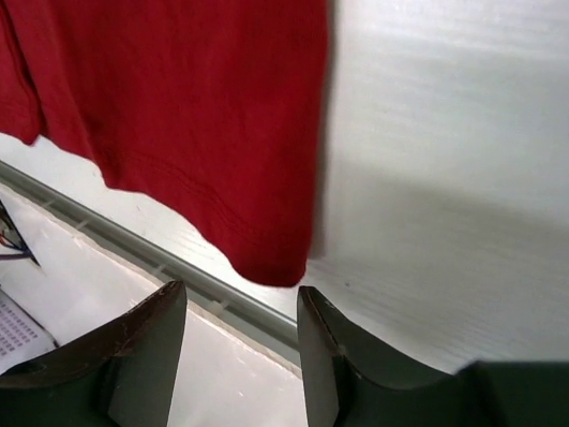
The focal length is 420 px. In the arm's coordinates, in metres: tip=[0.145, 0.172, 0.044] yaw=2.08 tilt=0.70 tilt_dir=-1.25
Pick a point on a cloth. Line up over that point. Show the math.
Cloth: at (185, 87)
Going straight down, the gripper lands at: (269, 268)
Error right in the image ≈ -0.047 m
Error up in the image ≈ 0.054 m
Image right, in the arm's axes = (cos(yaw), sin(yaw)) = (cos(2.08), sin(2.08)) = (-0.487, 0.873)
Image up, in the arm's axes = (-sin(yaw), cos(yaw)) = (-0.873, -0.487)
Move = error right · image right + error up · image up = -0.047 · (-0.487, 0.873) + 0.054 · (-0.873, -0.487) = (-0.024, -0.067) m
Goal = tip + move = (0.145, 0.172) + (-0.024, -0.067) = (0.121, 0.105) m
Length of the move = √((-0.024)² + (-0.067)²) = 0.071 m
Lined up before moving (within 0.02 m)? 0.071 ≥ 0.02, so no
